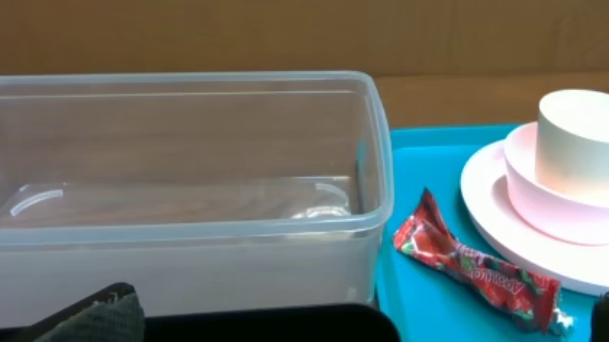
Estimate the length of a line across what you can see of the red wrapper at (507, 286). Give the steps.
True size ≈ 13.2 cm
Opposite edges: (409, 218), (571, 330)
Apparent size = √((571 − 409)² + (330 − 218)²) = 197 px
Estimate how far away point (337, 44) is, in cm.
59.5
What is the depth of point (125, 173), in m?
0.399
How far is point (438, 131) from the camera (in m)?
0.463
